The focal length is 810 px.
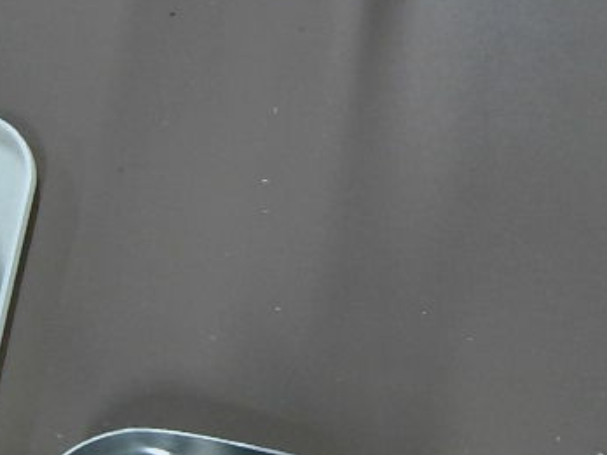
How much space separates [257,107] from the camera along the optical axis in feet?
1.349

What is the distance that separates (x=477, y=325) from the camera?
1.199 feet

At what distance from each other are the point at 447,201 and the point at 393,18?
0.100 metres

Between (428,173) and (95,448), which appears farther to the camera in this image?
(428,173)

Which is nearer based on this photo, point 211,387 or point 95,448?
point 95,448

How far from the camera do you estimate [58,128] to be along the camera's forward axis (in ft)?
1.408

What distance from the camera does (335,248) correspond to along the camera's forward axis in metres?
0.387

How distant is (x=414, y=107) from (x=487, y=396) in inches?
5.67

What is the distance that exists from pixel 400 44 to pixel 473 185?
82 mm

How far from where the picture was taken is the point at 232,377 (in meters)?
0.382

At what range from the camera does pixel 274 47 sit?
41.7 cm

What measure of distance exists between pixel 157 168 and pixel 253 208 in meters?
0.054

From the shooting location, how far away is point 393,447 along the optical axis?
0.360 m

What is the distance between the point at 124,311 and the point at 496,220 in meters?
0.184

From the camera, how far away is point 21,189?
420mm

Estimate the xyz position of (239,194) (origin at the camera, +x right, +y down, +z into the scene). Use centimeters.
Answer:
(-3.1, -1.6, 40.2)

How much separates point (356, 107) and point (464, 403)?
0.503 feet

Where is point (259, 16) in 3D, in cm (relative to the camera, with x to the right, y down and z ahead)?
(-2.2, -10.8, 42.3)

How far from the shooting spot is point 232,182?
1.326 ft

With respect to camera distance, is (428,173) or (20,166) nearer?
(428,173)

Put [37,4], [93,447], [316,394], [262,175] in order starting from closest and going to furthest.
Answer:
1. [93,447]
2. [316,394]
3. [262,175]
4. [37,4]

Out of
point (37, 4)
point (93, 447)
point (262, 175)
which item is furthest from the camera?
point (37, 4)

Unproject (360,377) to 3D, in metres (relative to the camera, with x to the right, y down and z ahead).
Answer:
(0.026, 0.069, 0.370)
